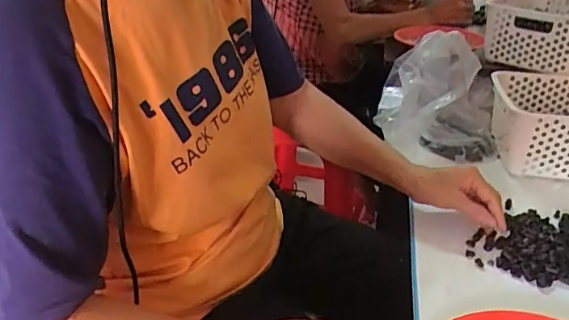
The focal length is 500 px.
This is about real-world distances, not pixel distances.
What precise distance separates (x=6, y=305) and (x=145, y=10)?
0.999 feet

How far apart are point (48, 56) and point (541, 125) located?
626 millimetres

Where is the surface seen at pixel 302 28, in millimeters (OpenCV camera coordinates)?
(43, -310, 1186)

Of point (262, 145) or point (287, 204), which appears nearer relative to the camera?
point (262, 145)

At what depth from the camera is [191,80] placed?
531 millimetres

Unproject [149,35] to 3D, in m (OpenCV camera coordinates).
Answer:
(-0.143, -0.131, 0.530)

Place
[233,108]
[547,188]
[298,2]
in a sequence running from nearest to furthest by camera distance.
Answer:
1. [233,108]
2. [547,188]
3. [298,2]

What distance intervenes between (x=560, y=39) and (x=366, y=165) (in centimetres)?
42.0

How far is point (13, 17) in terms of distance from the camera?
0.438m

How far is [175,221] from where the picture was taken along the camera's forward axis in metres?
0.597

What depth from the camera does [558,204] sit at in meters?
0.761

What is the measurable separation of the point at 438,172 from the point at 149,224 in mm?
362

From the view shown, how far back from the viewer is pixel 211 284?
629 millimetres

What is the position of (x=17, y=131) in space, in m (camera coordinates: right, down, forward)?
(-0.230, -0.025, 0.432)

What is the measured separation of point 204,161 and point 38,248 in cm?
19.3

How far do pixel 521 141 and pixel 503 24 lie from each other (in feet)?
0.837

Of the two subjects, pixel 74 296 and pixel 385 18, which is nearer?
pixel 74 296

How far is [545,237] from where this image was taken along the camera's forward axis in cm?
63.1

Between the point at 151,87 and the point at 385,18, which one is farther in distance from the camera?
the point at 385,18

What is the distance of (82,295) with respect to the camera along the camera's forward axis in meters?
0.479

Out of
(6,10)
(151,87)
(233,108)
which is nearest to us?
(6,10)

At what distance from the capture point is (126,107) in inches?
19.65

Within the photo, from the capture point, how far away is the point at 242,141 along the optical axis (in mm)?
624
